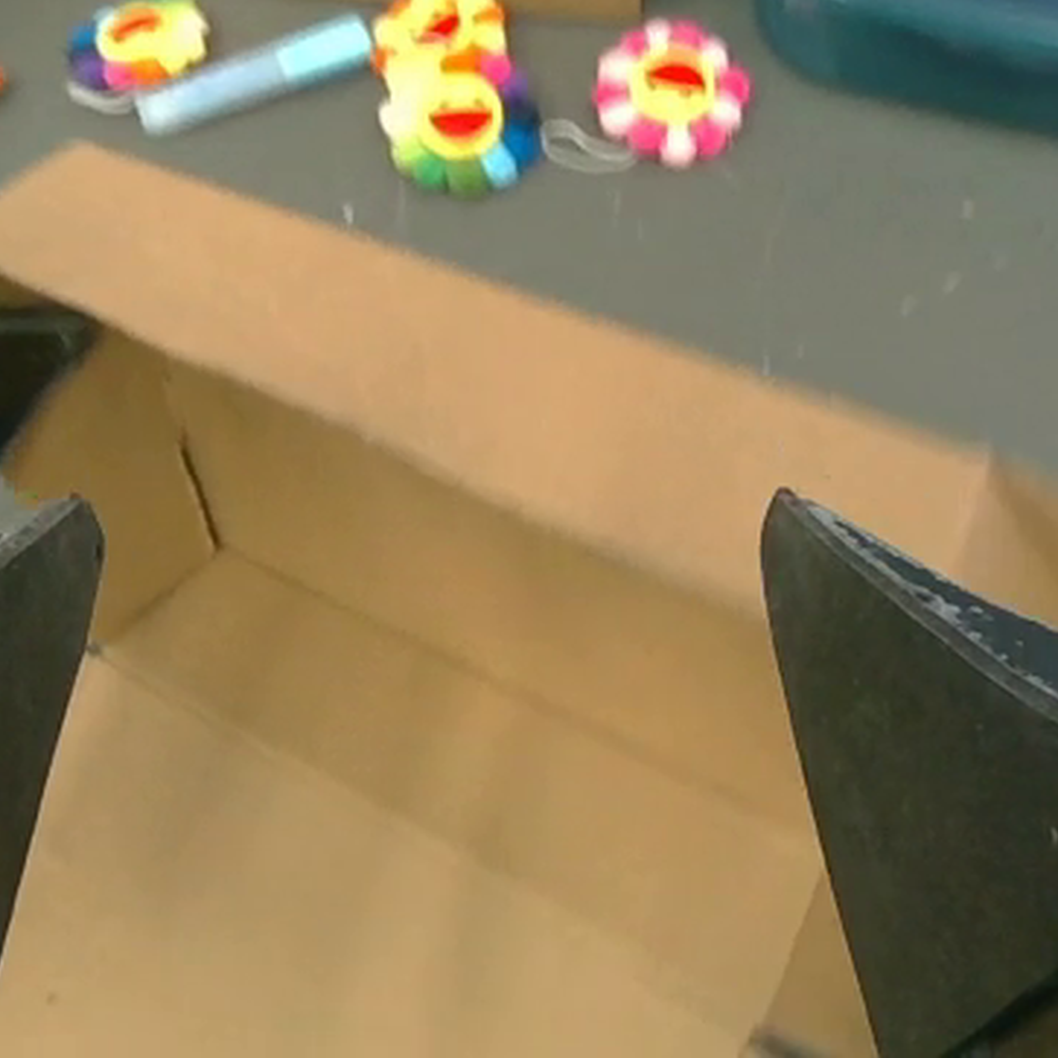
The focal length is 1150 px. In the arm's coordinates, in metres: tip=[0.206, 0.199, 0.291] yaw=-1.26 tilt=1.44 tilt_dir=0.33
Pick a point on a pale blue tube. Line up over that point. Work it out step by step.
Pale blue tube: at (319, 53)
Going straight down, the gripper lands at: (514, 869)
Offset right in the picture ≈ -0.085 m
Offset up in the picture ≈ 0.366 m
Picture right, in the arm's axes = (cos(yaw), sin(yaw)) = (cos(-1.26), sin(-1.26)) = (0.306, -0.952)
Picture up, in the arm's axes = (-sin(yaw), cos(yaw)) = (0.952, 0.306)
Move = offset right × picture right + offset up × picture up = -0.085 × (0.306, -0.952) + 0.366 × (0.952, 0.306) = (0.322, 0.193) m
New position = tip + move = (0.206, 0.199) + (0.322, 0.193) = (0.528, 0.392) m
Length of the move = √(0.322² + 0.193²) = 0.375 m
Already lined up (within 0.02 m)? 0.375 ≥ 0.02, so no
